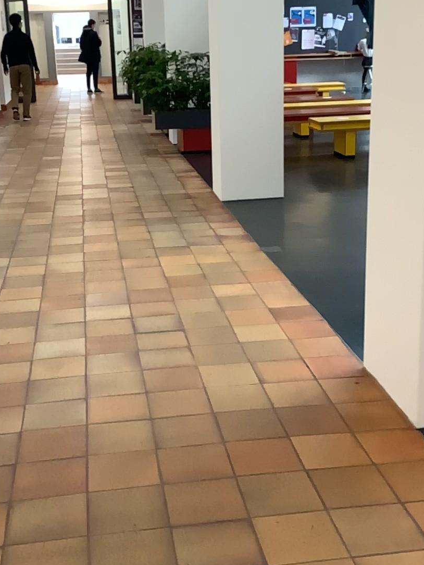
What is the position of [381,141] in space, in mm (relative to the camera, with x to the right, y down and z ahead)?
(672, -563, 3276)

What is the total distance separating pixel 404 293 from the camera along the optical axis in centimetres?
328

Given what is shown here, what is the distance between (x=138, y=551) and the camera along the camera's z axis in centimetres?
250

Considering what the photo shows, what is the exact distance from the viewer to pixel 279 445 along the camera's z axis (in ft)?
10.2

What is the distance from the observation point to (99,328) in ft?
14.2

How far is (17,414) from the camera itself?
11.1ft

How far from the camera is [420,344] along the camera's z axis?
3.12 metres

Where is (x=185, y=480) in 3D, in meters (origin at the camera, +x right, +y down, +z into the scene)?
(-0.09, 0.68, 2.88)

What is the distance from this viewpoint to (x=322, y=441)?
3123mm

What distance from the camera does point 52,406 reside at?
3.45m

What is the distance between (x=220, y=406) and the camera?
3.43 metres
